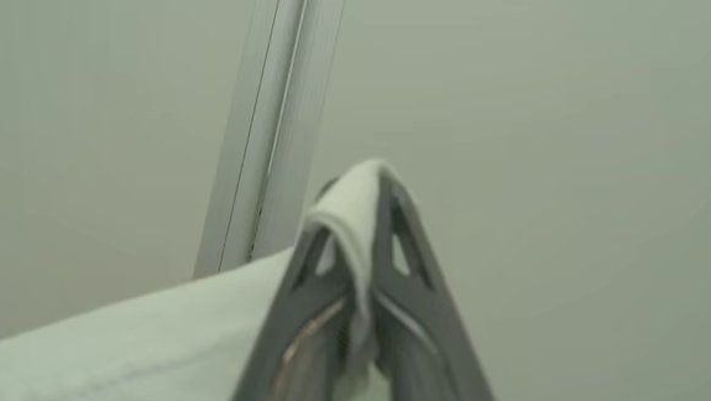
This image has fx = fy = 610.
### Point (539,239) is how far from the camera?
0.442 m from the camera.

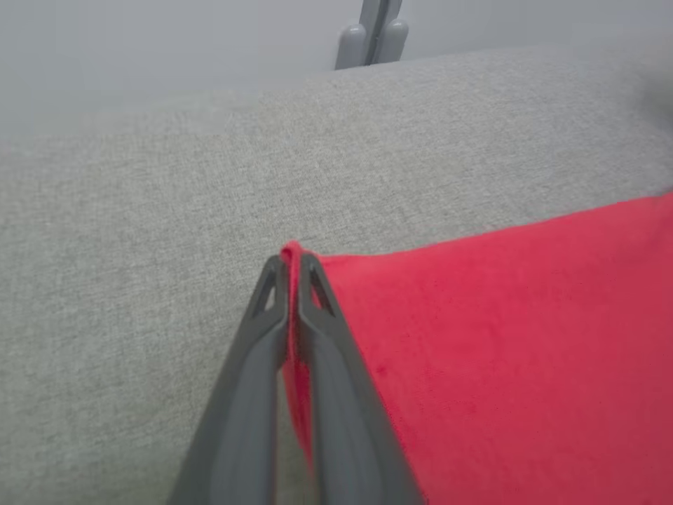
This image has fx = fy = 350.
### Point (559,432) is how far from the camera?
0.121 m from the camera.

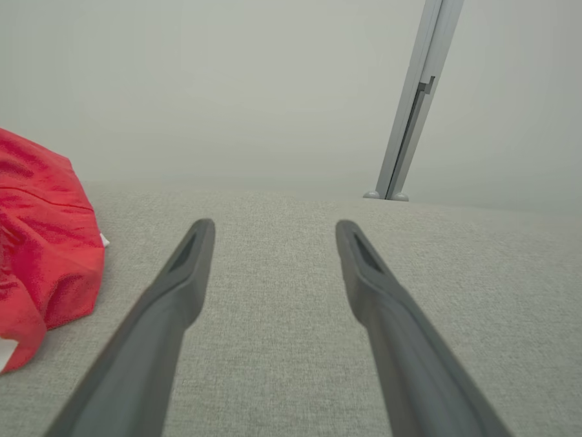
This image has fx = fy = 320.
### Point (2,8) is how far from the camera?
0.535 m from the camera.

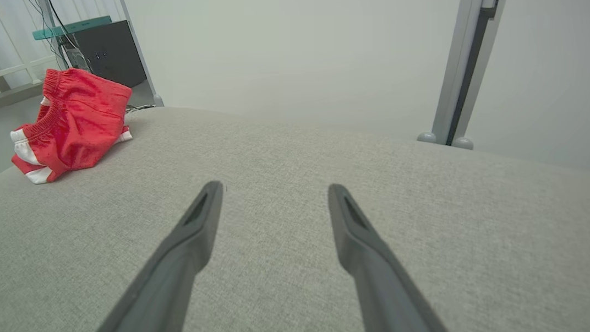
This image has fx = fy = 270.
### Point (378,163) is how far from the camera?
0.309 m from the camera.

